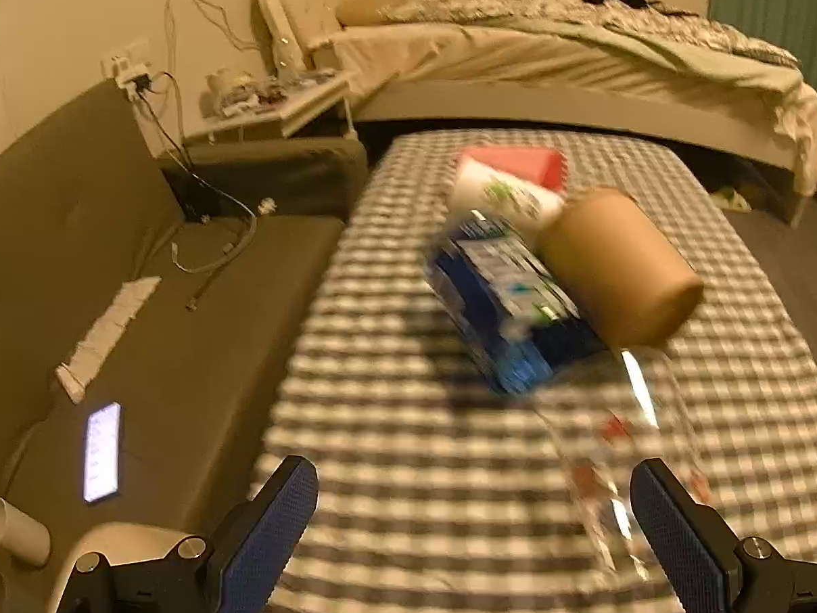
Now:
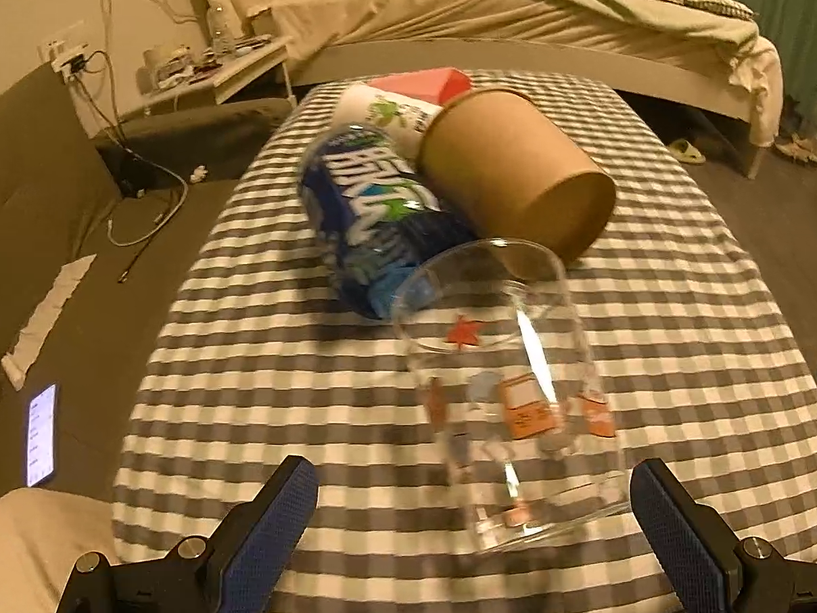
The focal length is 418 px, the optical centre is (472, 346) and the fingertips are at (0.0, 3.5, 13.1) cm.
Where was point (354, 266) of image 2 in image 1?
[507, 358]
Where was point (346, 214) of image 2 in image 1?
[496, 310]
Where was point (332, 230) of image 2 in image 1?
[480, 321]
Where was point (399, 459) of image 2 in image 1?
[534, 516]
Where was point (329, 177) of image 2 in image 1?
[470, 266]
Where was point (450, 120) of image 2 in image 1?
[572, 220]
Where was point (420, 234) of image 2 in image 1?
[559, 332]
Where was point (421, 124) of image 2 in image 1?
[533, 210]
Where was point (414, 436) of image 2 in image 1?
[546, 498]
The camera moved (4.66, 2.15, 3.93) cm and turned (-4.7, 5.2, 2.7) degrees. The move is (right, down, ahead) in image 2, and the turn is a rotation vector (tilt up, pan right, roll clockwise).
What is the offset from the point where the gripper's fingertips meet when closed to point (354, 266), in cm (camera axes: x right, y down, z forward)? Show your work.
Match in image 1: (507, 358)
Lens distortion: small
Corrected for the turn = (507, 358) rotated by (4.7, -5.2, -2.7) degrees = (469, 323)
Disparity in x = 469 - 354 = 115 px
Pixels from centre = 469 - 472 = -3 px
Depth = (focal length * move right - pixels from centre * move ahead) / disparity = (418 * 4.66 - (-3) * 3.93) / 115 = (1947.88 - (-11.79)) / 115 = 1959.67 / 115 = 17.0 cm
Right of the camera ≈ -5.0 cm
Down from the camera ≈ -3.4 cm
From the fingertips = (right, down, depth) - fingertips = (-5.0, -3.4, 17.0) - (0.0, 3.5, 13.1) = (-5.0, -6.9, 3.9) cm
Would closing now pinch that exact spot? no
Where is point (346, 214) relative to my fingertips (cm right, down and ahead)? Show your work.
Match in image 1: (496, 310)
Lens distortion: too large to triangulate
Estimated depth ≈ 16.9 cm
Right of the camera ≈ -5.5 cm
Down from the camera ≈ -5.7 cm
From the fingertips = (right, down, depth) - fingertips = (-5.5, -5.7, 16.9) - (0.0, 3.5, 13.1) = (-5.5, -9.2, 3.8) cm
Would closing now pinch that exact spot? no
